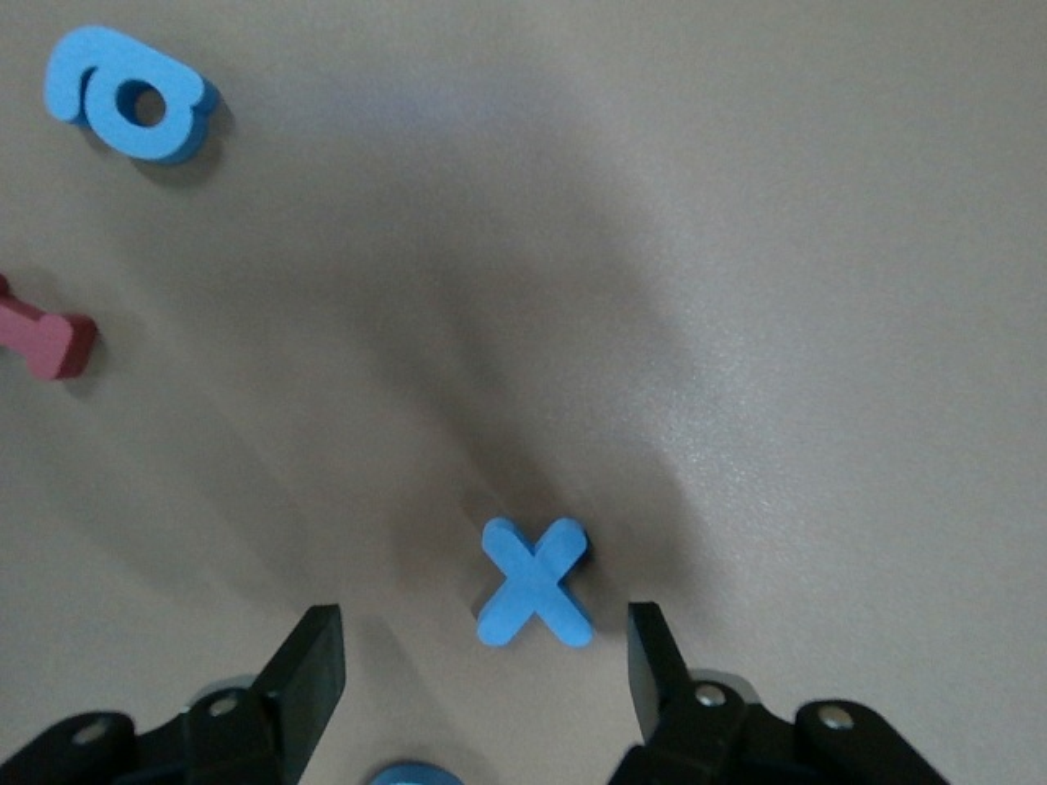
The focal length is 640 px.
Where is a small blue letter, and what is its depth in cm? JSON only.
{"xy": [100, 69], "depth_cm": 13.9}
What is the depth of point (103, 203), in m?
0.151
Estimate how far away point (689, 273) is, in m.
0.149
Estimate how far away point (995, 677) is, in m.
0.160
